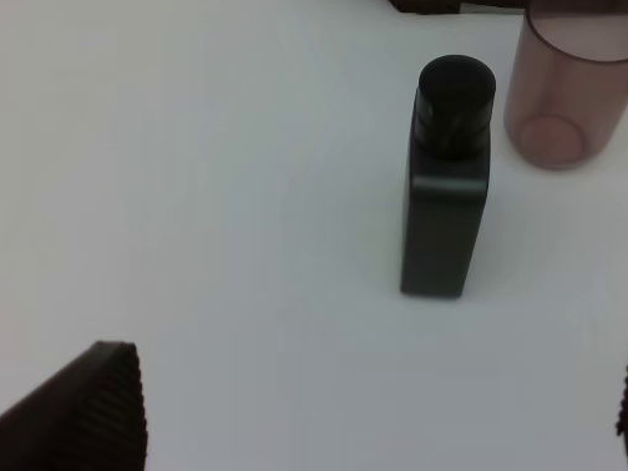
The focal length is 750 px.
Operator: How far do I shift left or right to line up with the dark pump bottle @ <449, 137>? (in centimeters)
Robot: Looks like 3.3 centimeters to the right.
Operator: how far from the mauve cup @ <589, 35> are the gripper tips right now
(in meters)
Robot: Close to 0.319 meters.
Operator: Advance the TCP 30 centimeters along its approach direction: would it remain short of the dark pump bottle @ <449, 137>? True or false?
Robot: False.
